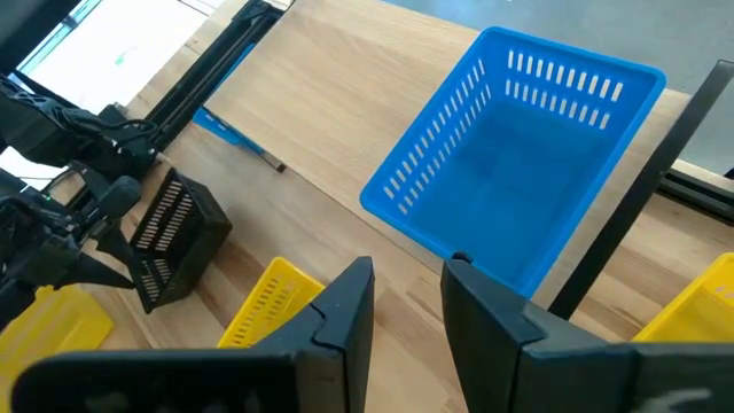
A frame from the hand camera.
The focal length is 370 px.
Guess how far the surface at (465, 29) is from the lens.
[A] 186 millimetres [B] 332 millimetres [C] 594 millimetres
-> [B] 332 millimetres
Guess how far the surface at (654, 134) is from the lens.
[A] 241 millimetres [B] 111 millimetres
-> [A] 241 millimetres
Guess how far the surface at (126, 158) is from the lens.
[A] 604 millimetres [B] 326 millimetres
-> [A] 604 millimetres
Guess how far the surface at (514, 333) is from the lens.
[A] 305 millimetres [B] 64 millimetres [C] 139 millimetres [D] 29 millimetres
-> [B] 64 millimetres
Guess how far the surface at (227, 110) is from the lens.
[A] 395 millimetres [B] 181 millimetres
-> [A] 395 millimetres
